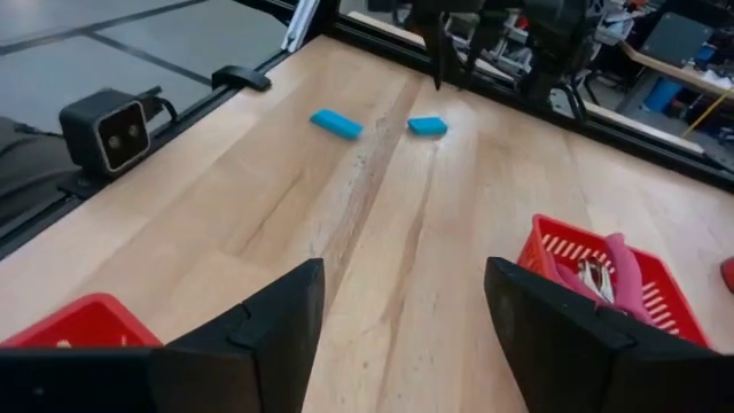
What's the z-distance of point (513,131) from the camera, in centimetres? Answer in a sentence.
The distance from the camera to point (513,131) is 52.8 cm.
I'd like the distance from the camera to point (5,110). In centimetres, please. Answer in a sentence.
In this image, the depth of point (5,110) is roughly 137.0 cm.
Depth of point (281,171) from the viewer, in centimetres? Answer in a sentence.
The camera sees point (281,171) at a depth of 33.0 cm.
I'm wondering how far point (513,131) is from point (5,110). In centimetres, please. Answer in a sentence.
The vector from point (5,110) to point (513,131) has a length of 179.0 cm.
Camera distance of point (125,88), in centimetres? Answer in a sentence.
In camera coordinates, point (125,88) has a depth of 165.8 cm.
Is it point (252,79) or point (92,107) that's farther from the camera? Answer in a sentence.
When point (252,79) and point (92,107) are compared by camera distance, the farther is point (252,79).
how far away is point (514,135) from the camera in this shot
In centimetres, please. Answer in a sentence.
The camera is separated from point (514,135) by 51.7 cm.
